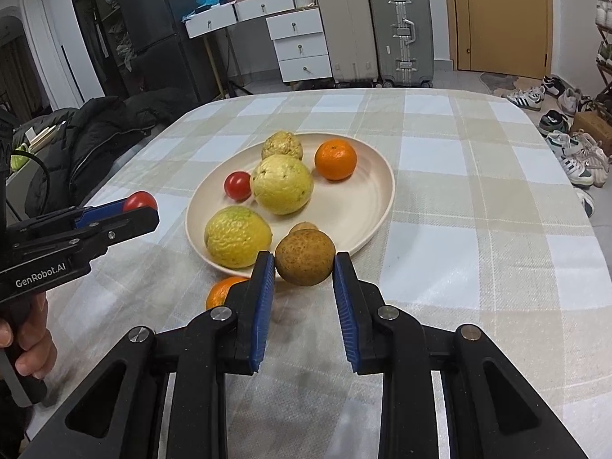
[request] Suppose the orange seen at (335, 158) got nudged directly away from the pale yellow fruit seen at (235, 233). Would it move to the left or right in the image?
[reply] right
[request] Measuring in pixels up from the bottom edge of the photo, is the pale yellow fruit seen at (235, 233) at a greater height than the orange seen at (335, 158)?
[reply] no
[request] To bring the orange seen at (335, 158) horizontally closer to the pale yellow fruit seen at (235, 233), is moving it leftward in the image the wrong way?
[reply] no
